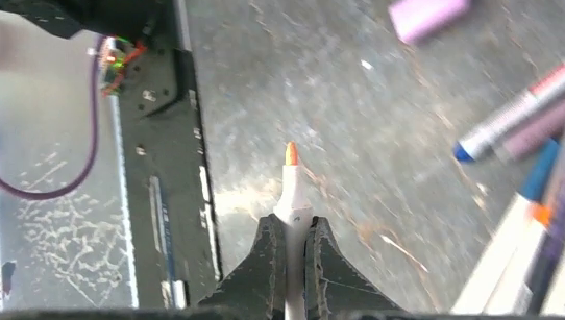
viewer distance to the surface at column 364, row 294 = 8.3cm
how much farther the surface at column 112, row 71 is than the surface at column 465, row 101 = 21.5cm
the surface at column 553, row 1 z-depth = 21.8cm
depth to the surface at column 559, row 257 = 19.8cm
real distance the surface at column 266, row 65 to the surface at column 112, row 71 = 19.5cm
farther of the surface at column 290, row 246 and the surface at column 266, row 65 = the surface at column 266, row 65
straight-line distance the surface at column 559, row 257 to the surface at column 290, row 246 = 15.0cm
